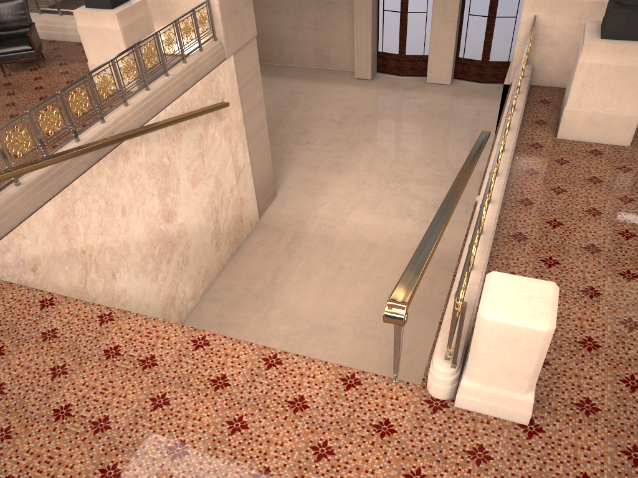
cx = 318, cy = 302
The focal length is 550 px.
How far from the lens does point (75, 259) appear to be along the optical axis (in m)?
5.95

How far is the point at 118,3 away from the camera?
6.85 meters

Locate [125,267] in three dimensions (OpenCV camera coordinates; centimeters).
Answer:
(-239, -43, 677)

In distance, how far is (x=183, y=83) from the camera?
7.15 m

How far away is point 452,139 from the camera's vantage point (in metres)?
11.9

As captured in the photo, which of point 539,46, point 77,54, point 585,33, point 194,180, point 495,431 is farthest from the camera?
point 77,54

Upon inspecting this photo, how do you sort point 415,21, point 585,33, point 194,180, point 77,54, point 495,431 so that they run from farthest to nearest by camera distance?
point 415,21
point 77,54
point 194,180
point 585,33
point 495,431

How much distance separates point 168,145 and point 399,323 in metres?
5.19

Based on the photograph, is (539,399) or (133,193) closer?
(539,399)

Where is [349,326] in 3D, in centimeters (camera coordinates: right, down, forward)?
(45, 36, 808)

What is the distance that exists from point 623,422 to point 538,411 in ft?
1.59

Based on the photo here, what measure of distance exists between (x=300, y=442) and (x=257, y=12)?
14.5m

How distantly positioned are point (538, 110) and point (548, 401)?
4.13m

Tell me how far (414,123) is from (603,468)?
10.8 m

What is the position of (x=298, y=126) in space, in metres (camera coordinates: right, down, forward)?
(-0.49, -4.09, 12.80)

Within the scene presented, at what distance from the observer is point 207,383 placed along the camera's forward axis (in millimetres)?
3673

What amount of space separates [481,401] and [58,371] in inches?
112

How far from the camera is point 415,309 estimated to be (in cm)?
825

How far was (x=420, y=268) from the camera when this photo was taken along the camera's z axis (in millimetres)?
3375

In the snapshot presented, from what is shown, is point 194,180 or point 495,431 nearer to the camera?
point 495,431

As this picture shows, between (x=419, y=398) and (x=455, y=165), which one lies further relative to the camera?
(x=455, y=165)

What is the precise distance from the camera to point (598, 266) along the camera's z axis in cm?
429

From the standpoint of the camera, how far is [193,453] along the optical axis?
329cm
